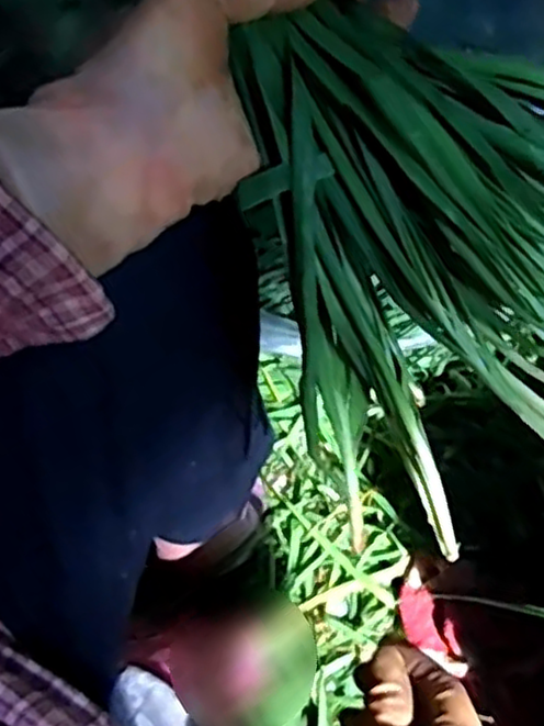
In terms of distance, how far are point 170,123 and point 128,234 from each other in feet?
0.151

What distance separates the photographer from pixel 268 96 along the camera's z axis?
33.0 centimetres

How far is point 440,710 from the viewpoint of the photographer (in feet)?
1.216

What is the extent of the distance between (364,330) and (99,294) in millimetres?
110

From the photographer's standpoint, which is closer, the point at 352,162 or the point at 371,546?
the point at 352,162

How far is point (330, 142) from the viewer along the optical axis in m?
0.316

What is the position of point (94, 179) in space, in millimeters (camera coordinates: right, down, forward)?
(-63, -67, 307)

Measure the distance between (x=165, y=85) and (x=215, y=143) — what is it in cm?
2.7

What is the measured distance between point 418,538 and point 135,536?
28.7cm

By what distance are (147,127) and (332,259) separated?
0.287 feet

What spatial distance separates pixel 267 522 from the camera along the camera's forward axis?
69.6cm

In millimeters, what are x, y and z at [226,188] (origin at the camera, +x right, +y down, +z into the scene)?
(-16, -72, 333)

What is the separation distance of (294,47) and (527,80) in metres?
0.103

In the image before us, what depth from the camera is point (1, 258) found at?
300 mm

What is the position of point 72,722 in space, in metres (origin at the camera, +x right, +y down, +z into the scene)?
(-0.086, 0.160, 0.356)

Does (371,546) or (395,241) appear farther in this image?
(371,546)

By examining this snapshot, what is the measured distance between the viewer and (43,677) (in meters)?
0.379

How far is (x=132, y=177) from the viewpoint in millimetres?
310

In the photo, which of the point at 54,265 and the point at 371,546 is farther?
the point at 371,546

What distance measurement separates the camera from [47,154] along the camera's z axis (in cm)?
30.4

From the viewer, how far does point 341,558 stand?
0.656m
